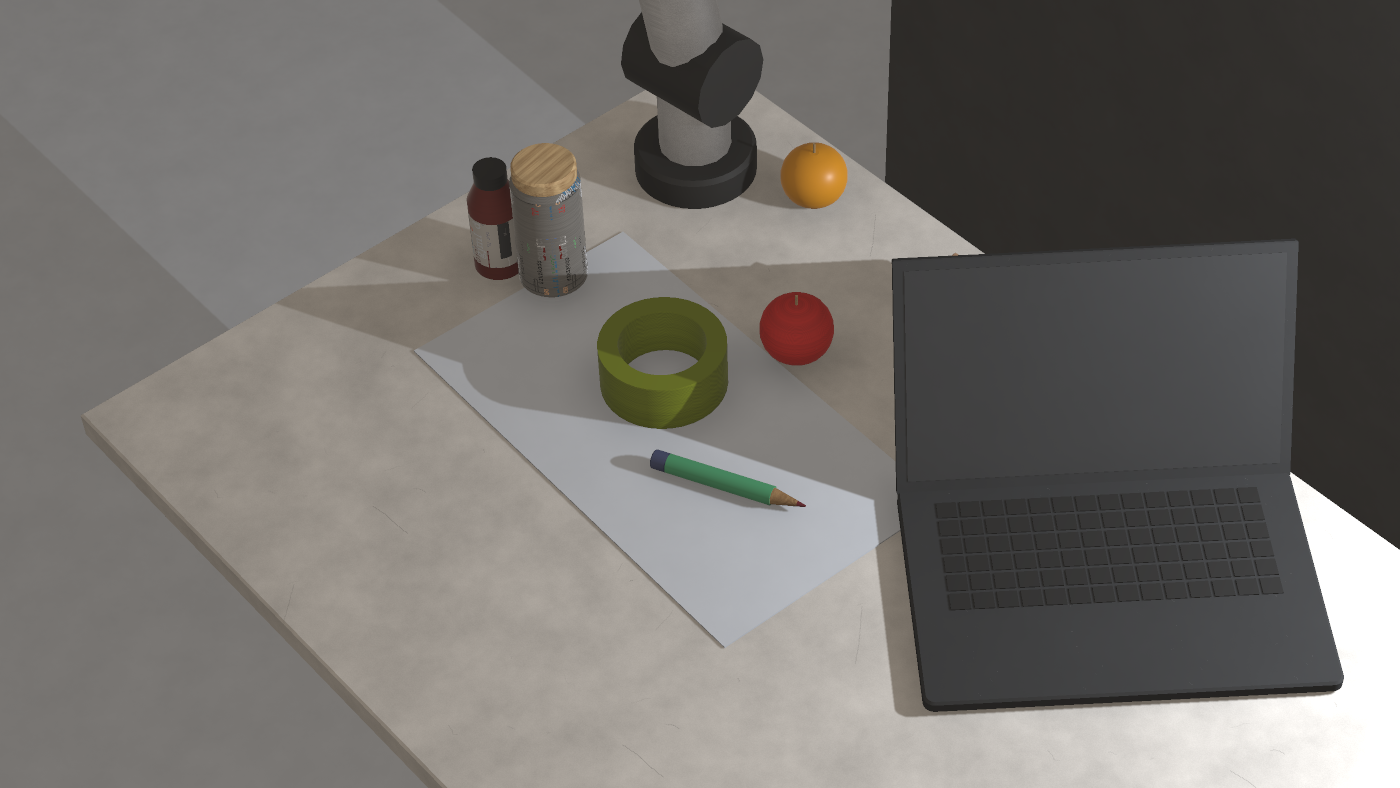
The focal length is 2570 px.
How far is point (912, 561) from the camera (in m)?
2.062
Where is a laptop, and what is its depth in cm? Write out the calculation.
Position in the image: (1104, 477)
Opposite edges: (1102, 248), (1126, 701)
Apparent size = √((1126 - 1102)² + (701 - 248)²) = 454 px
Actual size ≈ 36.0 cm
Distance = focal length · actual size / apparent size = 2570 · 36.0 / 454 = 203.8 cm
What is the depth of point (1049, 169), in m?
2.642
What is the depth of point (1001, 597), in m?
2.033
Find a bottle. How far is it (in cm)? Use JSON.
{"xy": [492, 220], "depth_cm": 226.2}
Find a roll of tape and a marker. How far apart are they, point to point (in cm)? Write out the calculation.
Roll of tape: pixel (670, 390), depth ≈ 215.0 cm
Marker: pixel (720, 479), depth ≈ 212.3 cm
Gap in the image plane ≈ 8.4 cm
Depth gap = 215.0 - 212.3 = 2.7 cm
Distance = √(gap in the image plane² + depth gap²) = √(8.4² + 2.7²) = 8.8 cm
